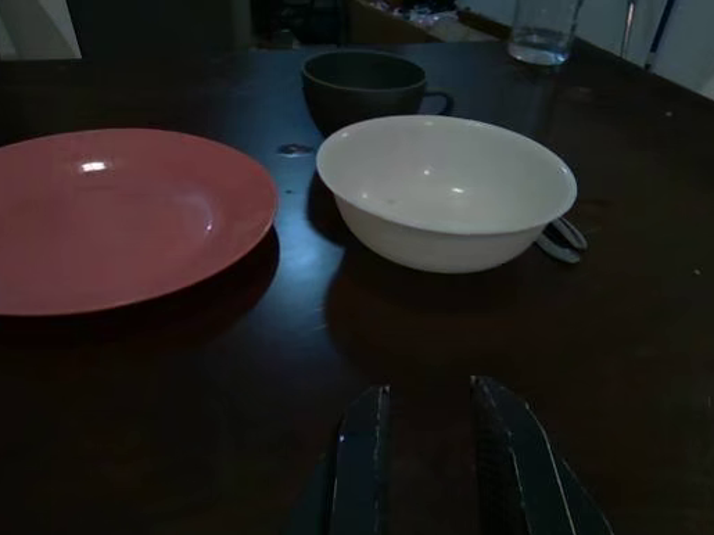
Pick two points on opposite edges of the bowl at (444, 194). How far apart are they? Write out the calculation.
Physical size ≈ 14.4 cm
Edges: (333, 194), (576, 194)
Size in the image = 576 − 333 = 243 px
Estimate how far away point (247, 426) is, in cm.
24.4
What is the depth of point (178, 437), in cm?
23.8
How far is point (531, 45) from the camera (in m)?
0.694
